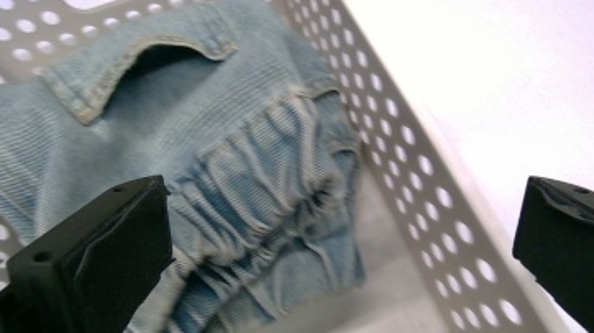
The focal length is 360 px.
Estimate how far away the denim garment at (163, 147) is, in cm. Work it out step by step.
Real size ≈ 16.8 cm
Opposite edges: (110, 34), (250, 330)
Apparent size = √((250 - 110)² + (330 - 34)²) = 327 px
Depth = focal length × real size / apparent size = 360 × 16.8 / 327 = 18.5 cm
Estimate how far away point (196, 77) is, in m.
0.196
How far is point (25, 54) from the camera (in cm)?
22.9
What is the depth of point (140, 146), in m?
0.185
